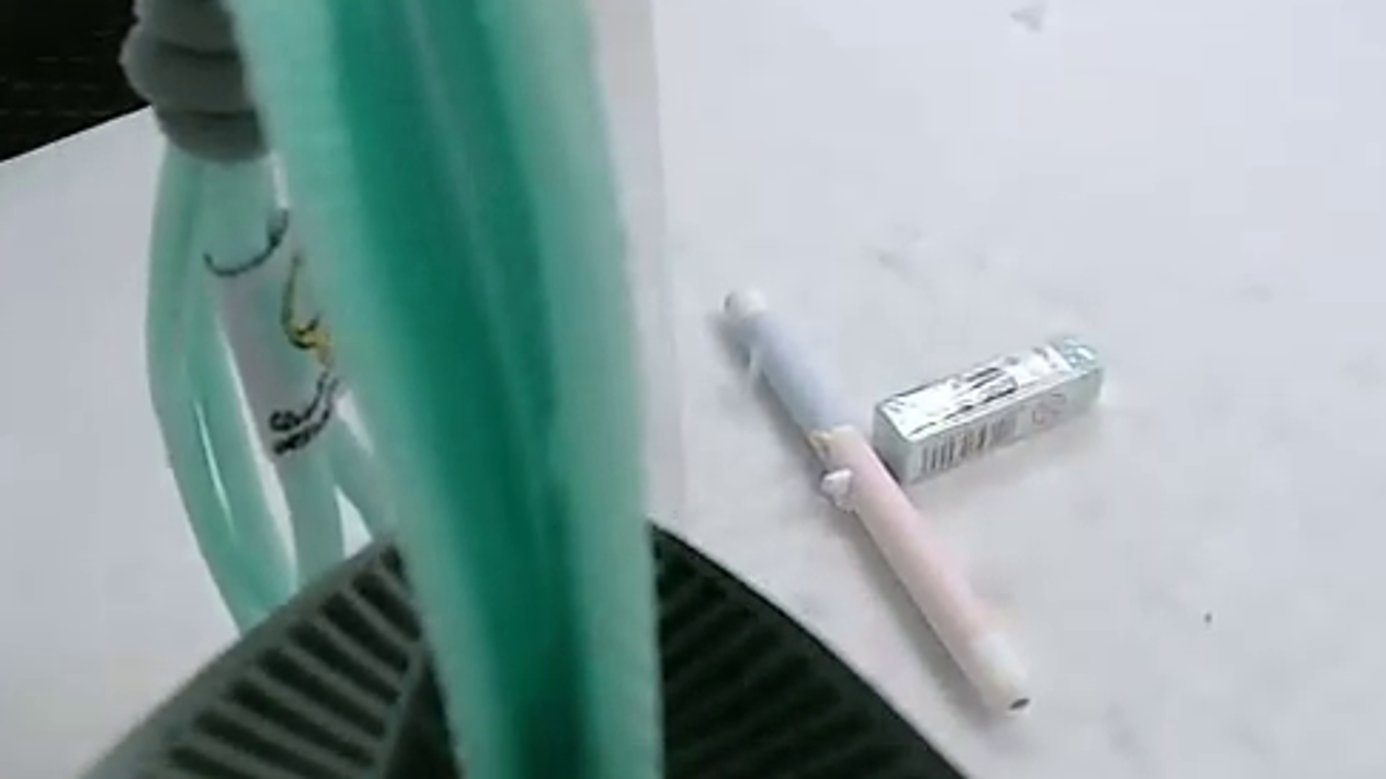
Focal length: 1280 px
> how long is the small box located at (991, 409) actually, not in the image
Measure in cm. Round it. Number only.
6
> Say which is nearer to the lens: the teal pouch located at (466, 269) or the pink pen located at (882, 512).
teal pouch
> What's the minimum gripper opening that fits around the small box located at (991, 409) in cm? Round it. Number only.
2
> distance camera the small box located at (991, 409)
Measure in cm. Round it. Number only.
32
